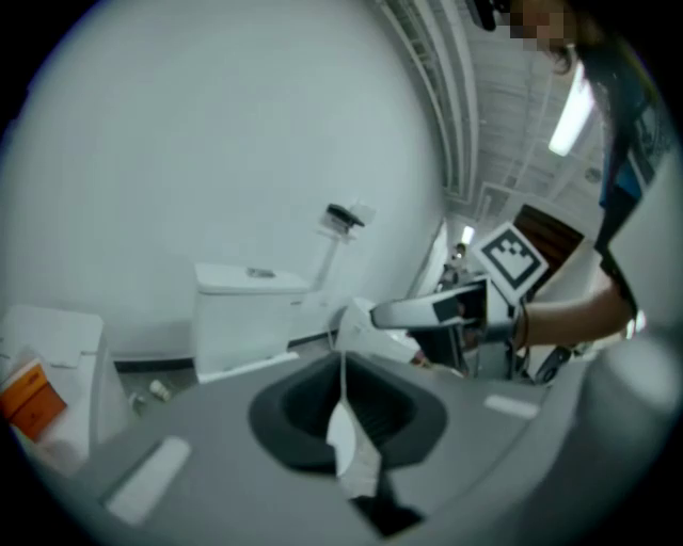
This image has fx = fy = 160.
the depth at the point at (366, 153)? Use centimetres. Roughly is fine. 91 centimetres
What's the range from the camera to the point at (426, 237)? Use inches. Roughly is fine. 104 inches
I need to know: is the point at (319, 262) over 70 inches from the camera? no
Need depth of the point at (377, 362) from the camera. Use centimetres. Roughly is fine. 9 centimetres
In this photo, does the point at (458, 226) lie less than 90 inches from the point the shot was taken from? no
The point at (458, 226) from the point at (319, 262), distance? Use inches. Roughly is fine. 165 inches
